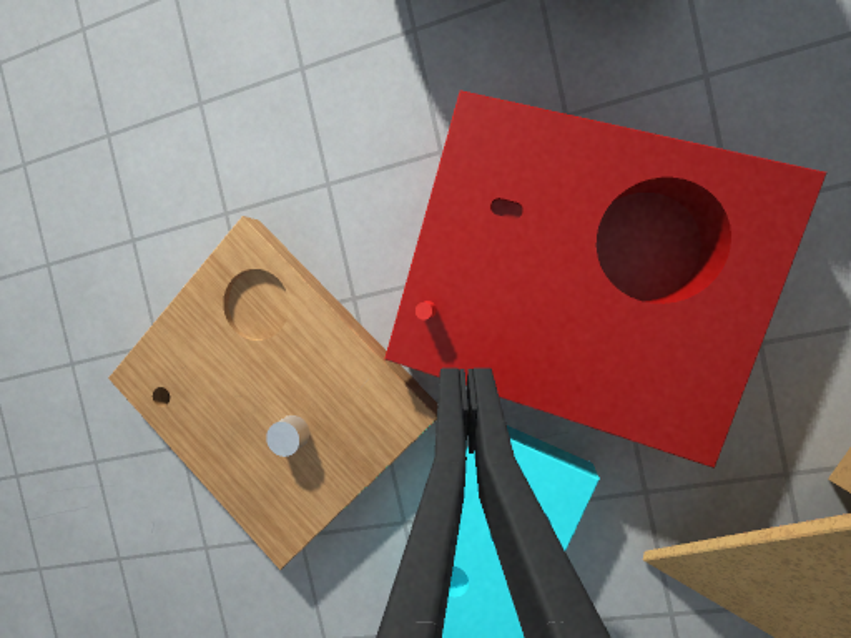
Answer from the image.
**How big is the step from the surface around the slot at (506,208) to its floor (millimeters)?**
3

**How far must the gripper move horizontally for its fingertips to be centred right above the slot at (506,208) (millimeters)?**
58

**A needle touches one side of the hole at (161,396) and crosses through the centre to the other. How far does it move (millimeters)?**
9

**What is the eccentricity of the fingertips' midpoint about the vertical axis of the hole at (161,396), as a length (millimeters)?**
138

